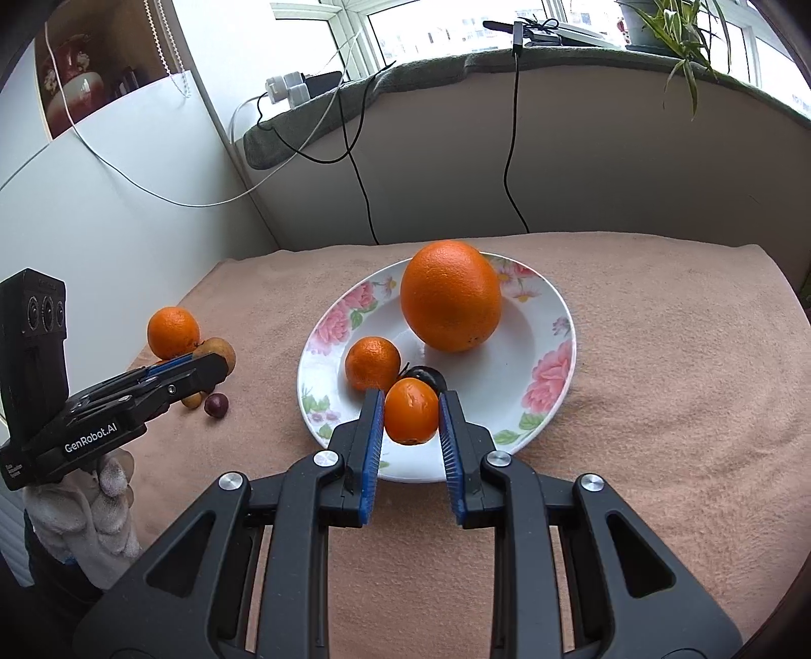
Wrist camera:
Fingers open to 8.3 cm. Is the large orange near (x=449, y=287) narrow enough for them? yep
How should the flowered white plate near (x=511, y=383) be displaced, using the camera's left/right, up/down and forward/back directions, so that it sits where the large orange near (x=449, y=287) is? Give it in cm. left: 3.7 / up: 5.6 / forward: 0.1
